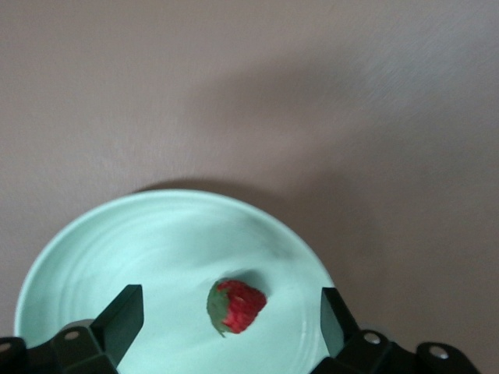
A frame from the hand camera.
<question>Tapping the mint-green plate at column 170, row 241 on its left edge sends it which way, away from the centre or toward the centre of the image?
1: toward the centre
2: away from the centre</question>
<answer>1</answer>
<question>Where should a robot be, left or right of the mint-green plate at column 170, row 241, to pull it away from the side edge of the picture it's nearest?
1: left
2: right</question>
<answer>2</answer>
